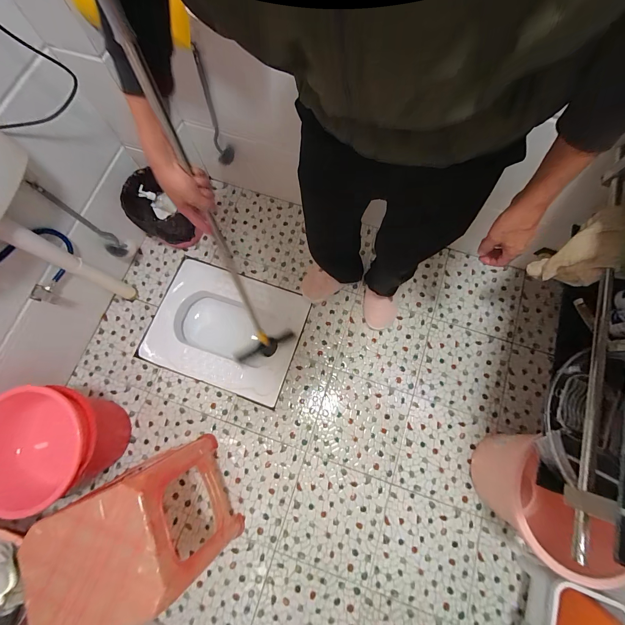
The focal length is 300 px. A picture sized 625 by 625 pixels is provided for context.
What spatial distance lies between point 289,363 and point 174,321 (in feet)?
1.583

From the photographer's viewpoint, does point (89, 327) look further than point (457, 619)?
Yes

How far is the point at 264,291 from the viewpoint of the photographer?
1.198 metres

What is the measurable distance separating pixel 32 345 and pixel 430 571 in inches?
55.71

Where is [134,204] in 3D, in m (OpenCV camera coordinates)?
(-0.630, -0.382, 1.073)

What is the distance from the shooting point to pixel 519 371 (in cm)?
107.9

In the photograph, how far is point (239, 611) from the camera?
0.898 meters

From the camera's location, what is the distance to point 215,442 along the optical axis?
1039 millimetres

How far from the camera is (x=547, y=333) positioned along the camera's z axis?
109.2cm

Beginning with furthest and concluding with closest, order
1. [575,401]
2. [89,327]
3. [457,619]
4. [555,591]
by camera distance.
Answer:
1. [89,327]
2. [457,619]
3. [555,591]
4. [575,401]

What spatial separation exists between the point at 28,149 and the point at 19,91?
123 millimetres

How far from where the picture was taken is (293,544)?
95.3 centimetres

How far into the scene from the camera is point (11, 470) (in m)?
0.807

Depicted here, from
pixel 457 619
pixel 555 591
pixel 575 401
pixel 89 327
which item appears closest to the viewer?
pixel 575 401

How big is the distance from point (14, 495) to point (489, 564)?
4.489 ft

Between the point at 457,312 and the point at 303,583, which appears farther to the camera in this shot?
the point at 457,312

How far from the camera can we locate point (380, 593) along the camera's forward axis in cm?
91.3

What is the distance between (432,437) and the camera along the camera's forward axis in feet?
3.411

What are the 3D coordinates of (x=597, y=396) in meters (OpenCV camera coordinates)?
(0.489, 0.143, 0.519)

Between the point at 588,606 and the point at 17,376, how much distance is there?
65.13 inches

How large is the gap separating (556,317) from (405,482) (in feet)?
2.627

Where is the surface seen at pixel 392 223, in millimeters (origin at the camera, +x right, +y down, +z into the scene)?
(203, -225, 767)
